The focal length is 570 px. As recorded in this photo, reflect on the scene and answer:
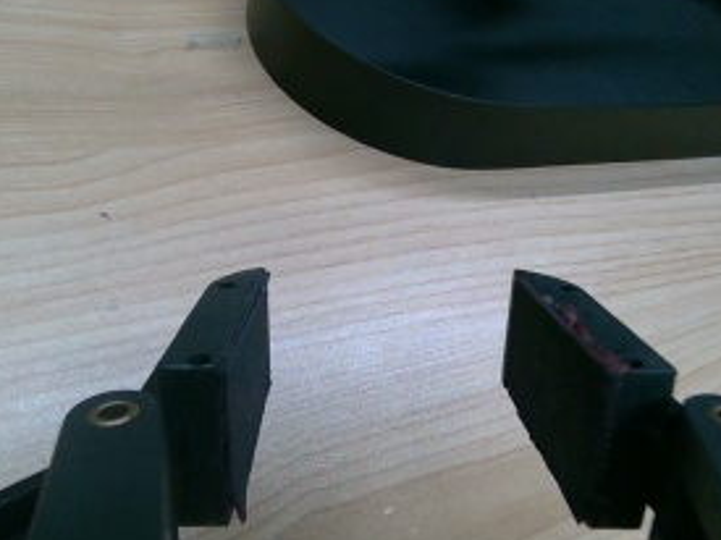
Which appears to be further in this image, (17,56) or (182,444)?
(17,56)

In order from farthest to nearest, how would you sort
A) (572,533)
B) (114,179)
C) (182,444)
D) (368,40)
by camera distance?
(368,40), (114,179), (572,533), (182,444)

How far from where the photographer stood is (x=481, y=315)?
171 millimetres

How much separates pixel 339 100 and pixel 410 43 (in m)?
0.066

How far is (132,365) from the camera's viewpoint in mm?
136

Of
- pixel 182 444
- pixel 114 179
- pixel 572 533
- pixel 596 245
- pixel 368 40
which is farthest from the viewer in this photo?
pixel 368 40

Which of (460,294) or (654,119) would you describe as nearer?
(460,294)

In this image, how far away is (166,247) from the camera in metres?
0.158

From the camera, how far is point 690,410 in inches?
2.71

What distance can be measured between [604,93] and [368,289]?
0.529 feet

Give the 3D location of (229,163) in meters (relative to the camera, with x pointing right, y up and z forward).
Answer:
(-0.042, 0.034, 0.182)

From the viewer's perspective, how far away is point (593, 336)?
3.16 inches

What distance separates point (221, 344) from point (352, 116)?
13.6 cm

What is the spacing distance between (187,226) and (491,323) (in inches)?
3.70

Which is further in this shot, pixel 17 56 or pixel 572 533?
pixel 17 56

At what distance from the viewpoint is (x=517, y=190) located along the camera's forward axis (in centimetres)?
20.8

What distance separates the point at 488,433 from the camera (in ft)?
0.490

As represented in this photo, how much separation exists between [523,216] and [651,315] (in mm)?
52

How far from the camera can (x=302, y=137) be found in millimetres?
197

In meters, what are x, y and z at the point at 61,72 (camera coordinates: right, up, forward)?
(-0.100, 0.067, 0.186)

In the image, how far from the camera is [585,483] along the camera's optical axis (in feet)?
0.257

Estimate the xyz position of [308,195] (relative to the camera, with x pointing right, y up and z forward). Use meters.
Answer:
(-0.017, 0.024, 0.182)

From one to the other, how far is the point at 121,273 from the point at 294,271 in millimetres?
47
